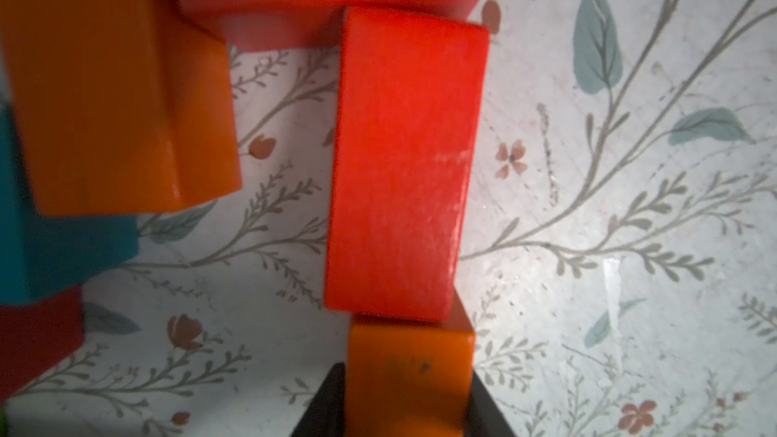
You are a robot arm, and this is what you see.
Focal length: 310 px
For the fingertips to meet the orange block seen at column 120, row 78, what sideways, vertical and forward/back shift is required? Use cm. Return JSON. Count right and down and forward as positive.
Answer:
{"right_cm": -5.3, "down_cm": -8.1, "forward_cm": 0.0}
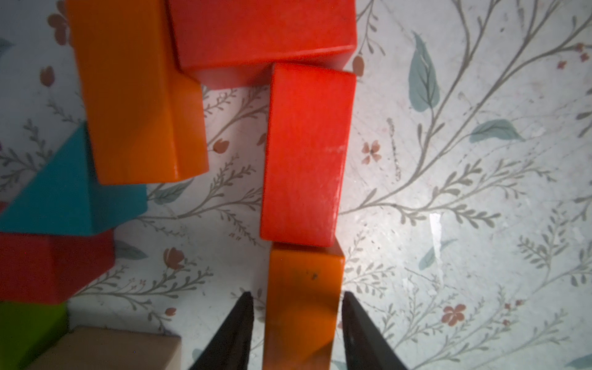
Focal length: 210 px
For the fingertips to meet the orange block seen at column 305, row 269, what sideways, vertical and forward/back shift is required? Use cm. Return JSON. Count right and down and forward as positive.
Answer:
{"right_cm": 0.3, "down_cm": -2.7, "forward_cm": -0.6}
